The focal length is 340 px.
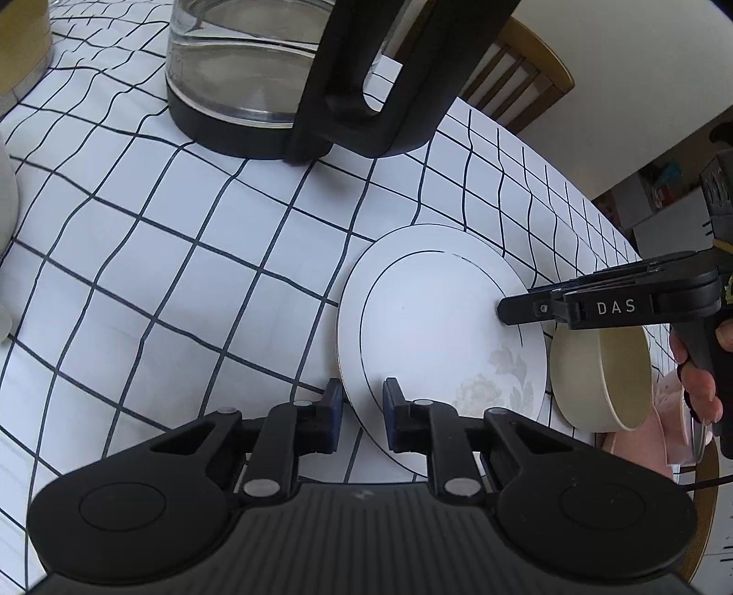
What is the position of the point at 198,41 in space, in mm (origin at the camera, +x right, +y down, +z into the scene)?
(-84, -133, 120)

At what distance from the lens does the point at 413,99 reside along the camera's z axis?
0.109 metres

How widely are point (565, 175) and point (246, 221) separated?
3.962ft

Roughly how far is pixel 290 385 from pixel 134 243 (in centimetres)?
10.7

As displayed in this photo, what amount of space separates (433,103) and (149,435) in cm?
18.2

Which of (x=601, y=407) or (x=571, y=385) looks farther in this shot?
(x=571, y=385)

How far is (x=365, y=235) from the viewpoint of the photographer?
200 mm

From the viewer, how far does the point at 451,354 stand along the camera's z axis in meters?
0.192

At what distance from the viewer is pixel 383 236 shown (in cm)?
20.1

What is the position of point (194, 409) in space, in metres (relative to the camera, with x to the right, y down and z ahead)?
(-0.075, 0.047, 0.135)

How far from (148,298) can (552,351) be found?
0.873ft

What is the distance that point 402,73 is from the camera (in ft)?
0.337

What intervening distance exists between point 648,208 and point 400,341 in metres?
2.732

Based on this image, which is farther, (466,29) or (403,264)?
(403,264)

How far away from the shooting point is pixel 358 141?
14.0 centimetres

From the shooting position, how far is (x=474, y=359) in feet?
0.648

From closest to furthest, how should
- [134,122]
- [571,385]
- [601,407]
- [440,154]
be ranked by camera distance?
[134,122]
[601,407]
[571,385]
[440,154]

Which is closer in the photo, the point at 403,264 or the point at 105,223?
the point at 105,223

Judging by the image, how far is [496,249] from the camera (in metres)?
0.247

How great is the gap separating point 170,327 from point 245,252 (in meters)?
0.054

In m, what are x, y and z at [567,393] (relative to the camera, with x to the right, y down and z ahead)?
(0.148, 0.065, 0.211)

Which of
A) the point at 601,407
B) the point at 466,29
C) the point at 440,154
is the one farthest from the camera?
the point at 440,154

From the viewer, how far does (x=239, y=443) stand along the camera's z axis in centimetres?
8.9
